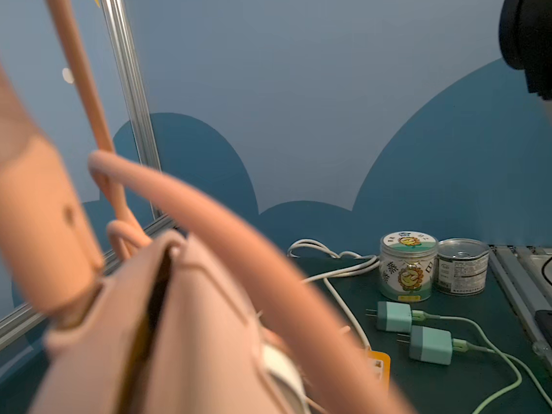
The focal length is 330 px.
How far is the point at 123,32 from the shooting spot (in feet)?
2.213

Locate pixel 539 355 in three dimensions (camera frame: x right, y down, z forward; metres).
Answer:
(0.317, 0.171, 0.417)

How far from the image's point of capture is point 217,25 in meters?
0.659

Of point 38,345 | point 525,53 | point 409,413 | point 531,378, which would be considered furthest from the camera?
point 38,345

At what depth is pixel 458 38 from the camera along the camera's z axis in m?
0.608

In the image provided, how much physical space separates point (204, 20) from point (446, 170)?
52.6cm

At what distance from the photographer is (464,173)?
2.162 ft

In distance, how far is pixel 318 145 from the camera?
2.261ft

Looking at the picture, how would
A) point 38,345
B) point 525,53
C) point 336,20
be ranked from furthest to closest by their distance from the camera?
1. point 336,20
2. point 38,345
3. point 525,53

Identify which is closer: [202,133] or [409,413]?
[409,413]

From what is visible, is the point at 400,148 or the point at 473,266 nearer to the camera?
the point at 473,266

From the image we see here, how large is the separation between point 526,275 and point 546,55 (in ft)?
1.448

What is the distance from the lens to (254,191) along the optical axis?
73.7 cm

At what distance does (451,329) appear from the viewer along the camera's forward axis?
1.524 ft

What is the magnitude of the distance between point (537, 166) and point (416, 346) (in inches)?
16.44

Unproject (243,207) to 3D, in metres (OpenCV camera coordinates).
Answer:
(-0.078, 0.007, 0.753)

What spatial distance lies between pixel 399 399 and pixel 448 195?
16.60 inches

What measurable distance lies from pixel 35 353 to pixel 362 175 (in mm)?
658

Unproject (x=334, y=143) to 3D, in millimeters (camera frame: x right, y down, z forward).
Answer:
(109, -110, 682)

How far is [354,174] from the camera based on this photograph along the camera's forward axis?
0.693 m

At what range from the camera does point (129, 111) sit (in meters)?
0.704

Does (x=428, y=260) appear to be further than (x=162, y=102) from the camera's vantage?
No

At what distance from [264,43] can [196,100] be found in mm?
169
